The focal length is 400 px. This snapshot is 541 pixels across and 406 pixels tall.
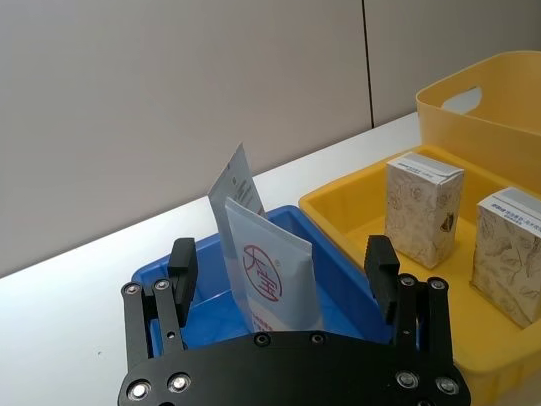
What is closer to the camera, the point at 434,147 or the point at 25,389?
the point at 25,389

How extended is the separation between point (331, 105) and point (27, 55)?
0.419m

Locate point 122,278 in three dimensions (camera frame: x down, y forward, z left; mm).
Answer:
(93, 483, 183)

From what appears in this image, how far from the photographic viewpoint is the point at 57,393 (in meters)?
0.365

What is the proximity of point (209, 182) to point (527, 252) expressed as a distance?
1.416 feet

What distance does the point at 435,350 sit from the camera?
135 mm

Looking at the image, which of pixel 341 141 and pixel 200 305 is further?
pixel 341 141

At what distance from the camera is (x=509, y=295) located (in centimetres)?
31.9

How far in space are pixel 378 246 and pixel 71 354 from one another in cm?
36.8

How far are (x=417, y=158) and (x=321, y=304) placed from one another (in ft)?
0.549

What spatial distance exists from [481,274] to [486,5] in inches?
21.27

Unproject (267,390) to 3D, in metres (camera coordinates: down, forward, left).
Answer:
(0.052, 0.109, 0.001)

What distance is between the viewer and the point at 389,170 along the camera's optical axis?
1.258 feet

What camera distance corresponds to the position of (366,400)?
105 mm

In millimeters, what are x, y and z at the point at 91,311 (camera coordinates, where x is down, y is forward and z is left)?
(124, 446, 205)

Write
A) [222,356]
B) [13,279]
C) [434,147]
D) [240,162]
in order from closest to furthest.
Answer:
[222,356], [240,162], [434,147], [13,279]

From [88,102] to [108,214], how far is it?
161mm

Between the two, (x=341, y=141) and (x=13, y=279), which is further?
(x=341, y=141)

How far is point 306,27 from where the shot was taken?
1.805 ft

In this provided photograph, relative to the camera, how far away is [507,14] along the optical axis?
2.270ft

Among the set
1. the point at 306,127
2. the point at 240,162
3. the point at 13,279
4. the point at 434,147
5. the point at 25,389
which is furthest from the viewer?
the point at 306,127

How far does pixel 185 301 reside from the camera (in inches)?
6.21

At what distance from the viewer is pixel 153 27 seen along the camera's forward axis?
18.47 inches
